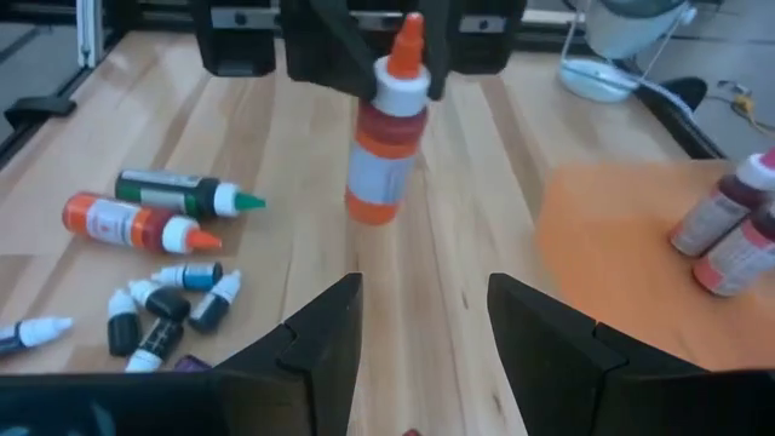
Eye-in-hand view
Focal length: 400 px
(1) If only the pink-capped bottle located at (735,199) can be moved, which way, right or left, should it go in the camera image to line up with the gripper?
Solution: Left
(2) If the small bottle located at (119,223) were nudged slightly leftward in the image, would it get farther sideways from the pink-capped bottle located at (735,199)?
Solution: Yes
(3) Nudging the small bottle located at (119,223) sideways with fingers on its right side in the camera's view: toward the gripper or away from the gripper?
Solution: Away from the gripper
